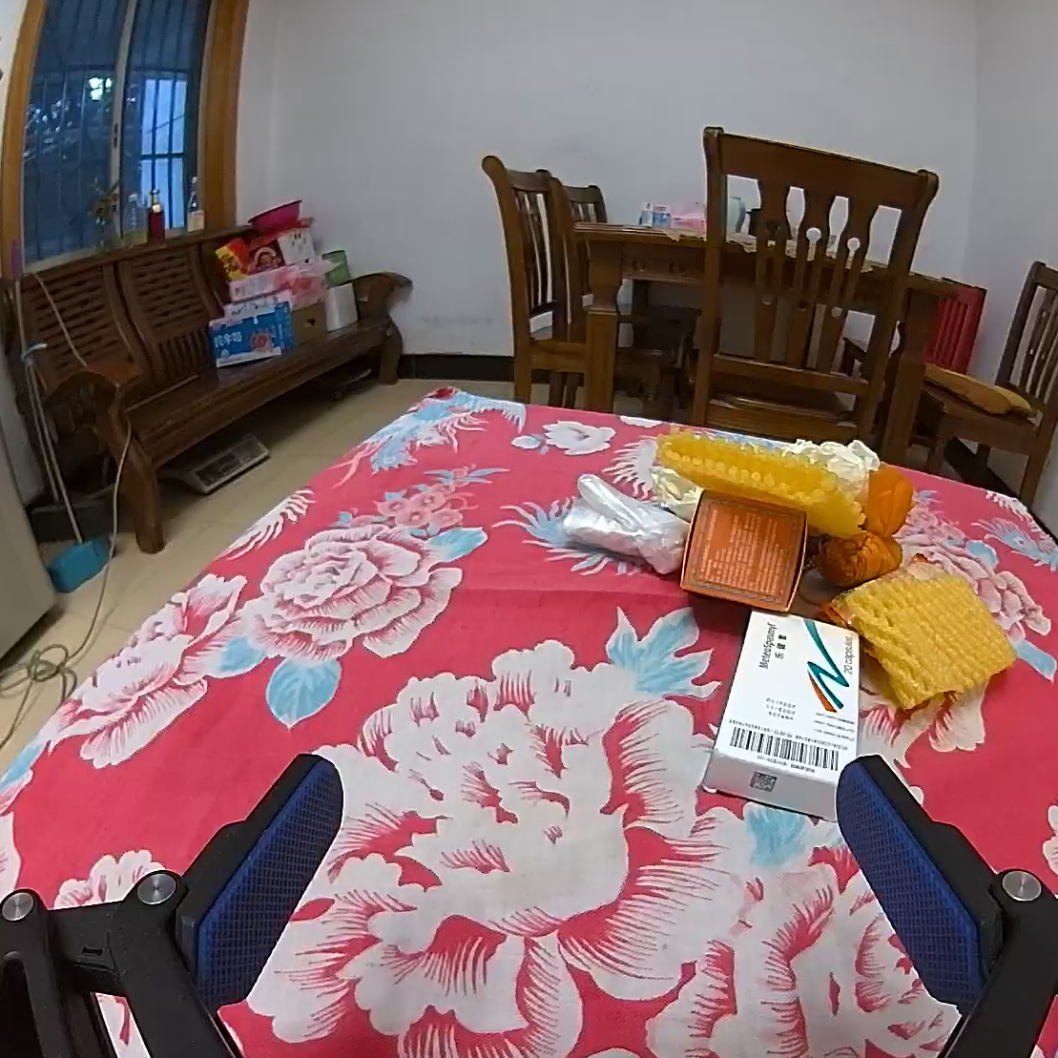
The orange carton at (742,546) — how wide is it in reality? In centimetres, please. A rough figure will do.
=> Somewhere near 5 cm.
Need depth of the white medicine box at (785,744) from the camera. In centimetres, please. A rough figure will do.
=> I'd estimate 18 cm.
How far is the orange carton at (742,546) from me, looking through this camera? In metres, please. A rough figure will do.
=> 0.25 m.
